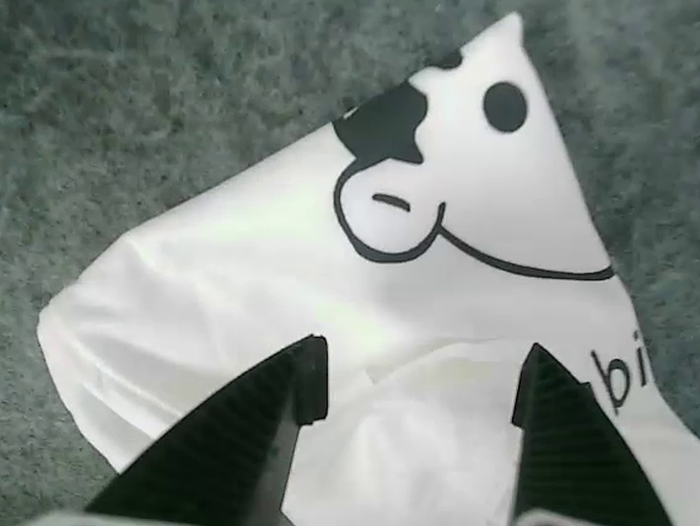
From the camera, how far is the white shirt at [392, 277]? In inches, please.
6 in

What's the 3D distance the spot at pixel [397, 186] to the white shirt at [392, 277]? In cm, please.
3 cm

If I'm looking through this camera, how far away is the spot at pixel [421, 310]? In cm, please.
16 cm

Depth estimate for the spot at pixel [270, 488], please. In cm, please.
10 cm

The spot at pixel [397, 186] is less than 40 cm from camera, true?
yes

